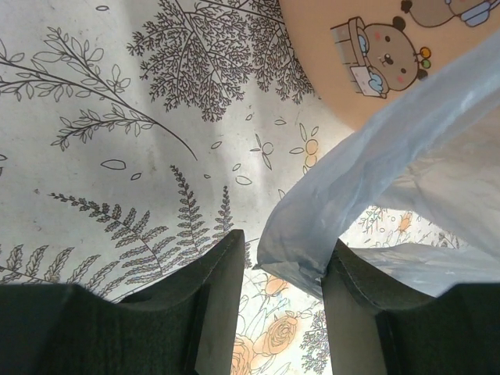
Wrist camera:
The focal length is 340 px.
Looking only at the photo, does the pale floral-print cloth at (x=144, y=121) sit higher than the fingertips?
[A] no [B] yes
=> B
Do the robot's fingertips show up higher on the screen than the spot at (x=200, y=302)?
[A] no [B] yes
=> B
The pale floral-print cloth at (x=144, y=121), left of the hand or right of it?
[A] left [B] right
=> A
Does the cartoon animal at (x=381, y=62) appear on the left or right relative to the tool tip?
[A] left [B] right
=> B
